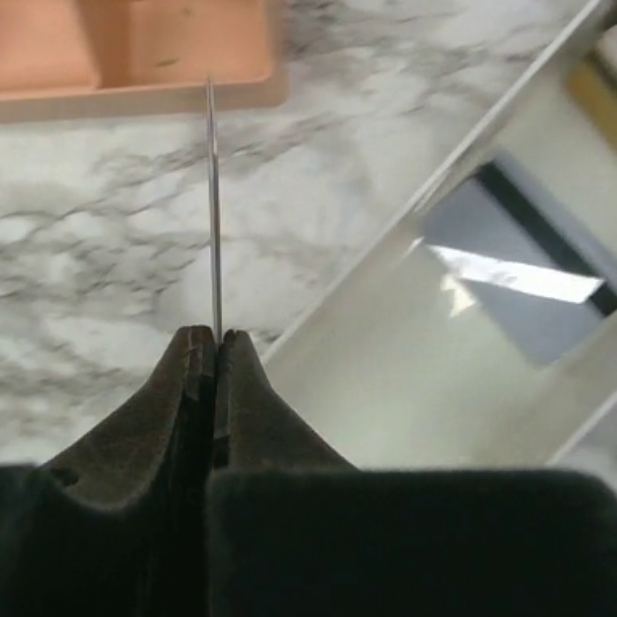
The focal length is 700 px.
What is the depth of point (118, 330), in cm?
35.8
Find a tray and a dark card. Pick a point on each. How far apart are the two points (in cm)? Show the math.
Tray: at (396, 363), depth: about 32.5 cm
Dark card: at (514, 267), depth: about 31.5 cm
Difference across the image: about 6.9 cm
Depth difference = 32.5 - 31.5 = 1.0 cm
Total distance = sqrt(difference across the image^2 + depth difference^2) = sqrt(6.9^2 + 1.0^2) = 7.0 cm
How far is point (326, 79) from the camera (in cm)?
34.3
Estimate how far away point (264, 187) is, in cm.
34.6
